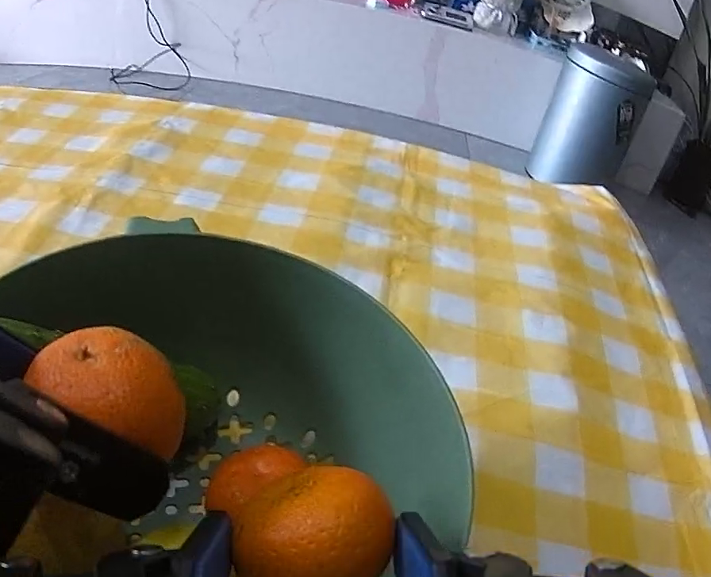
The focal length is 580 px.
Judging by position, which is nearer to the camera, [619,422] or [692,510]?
[692,510]

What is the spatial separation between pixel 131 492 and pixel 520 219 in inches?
16.62

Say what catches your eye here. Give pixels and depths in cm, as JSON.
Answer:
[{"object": "green colander", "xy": [372, 342], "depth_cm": 23.3}]

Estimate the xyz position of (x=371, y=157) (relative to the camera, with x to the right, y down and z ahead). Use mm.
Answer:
(15, -116, 516)

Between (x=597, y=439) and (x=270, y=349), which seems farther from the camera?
(x=597, y=439)

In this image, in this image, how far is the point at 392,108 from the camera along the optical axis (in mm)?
1690

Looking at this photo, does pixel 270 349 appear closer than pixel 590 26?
Yes

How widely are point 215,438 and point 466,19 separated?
5.439 feet

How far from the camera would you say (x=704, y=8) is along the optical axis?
5.078ft

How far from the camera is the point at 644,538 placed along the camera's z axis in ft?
0.855

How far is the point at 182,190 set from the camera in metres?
0.420

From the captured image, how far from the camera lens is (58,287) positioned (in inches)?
8.68

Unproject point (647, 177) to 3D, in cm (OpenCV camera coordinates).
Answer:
(90.4, -37.4, 168.1)

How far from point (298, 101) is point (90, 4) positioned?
28.31 inches

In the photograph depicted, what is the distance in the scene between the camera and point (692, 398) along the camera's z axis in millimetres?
358

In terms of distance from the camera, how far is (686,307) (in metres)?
1.283

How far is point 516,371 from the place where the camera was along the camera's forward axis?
33.6cm

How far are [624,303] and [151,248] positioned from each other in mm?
346
